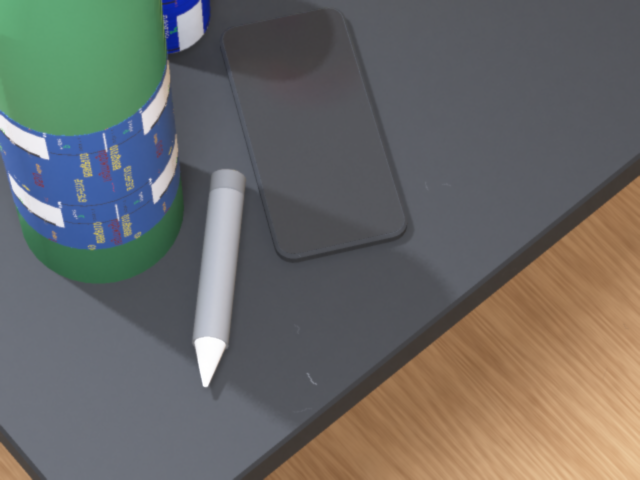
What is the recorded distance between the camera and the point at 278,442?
1.02 meters

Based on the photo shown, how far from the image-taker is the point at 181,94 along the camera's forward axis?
111.0 centimetres

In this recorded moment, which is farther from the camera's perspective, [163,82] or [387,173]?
[387,173]

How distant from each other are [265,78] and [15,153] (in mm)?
195

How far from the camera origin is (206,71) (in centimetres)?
111.7

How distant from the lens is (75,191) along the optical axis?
3.168ft

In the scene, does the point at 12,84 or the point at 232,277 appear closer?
the point at 12,84

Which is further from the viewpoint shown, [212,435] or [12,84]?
[212,435]

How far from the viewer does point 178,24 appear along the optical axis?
43.04 inches

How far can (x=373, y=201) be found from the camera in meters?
1.07

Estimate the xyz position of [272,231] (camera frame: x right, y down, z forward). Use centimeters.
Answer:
(-2.5, -0.4, 106.3)

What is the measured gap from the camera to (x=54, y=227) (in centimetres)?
100.6

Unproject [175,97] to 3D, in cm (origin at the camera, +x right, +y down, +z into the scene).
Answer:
(-8.0, -7.9, 110.9)

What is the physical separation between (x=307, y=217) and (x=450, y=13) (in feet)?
0.52

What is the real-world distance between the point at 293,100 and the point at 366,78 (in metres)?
0.05

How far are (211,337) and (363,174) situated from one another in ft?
0.42

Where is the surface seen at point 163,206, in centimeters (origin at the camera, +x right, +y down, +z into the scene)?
(-8.0, -1.7, 102.2)

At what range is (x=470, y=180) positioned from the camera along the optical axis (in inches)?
42.78

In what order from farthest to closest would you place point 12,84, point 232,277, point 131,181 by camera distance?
point 232,277 > point 131,181 > point 12,84

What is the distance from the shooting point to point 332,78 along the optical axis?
1.11 meters

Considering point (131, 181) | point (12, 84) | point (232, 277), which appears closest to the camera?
point (12, 84)

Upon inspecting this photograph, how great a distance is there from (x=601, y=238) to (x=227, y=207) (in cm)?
84.6

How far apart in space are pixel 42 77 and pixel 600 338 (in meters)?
1.01
